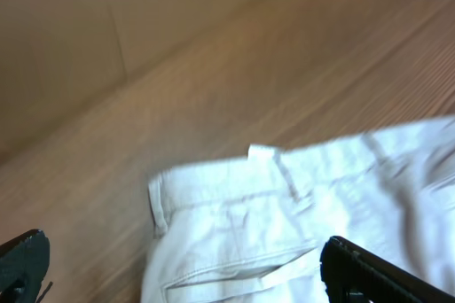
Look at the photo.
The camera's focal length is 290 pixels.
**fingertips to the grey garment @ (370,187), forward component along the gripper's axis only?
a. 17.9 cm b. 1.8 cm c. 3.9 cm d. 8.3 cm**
a

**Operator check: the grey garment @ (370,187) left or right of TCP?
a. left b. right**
b

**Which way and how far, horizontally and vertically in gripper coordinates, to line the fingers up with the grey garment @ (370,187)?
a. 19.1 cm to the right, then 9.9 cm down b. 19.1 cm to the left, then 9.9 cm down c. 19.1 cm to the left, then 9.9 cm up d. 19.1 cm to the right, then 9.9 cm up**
a

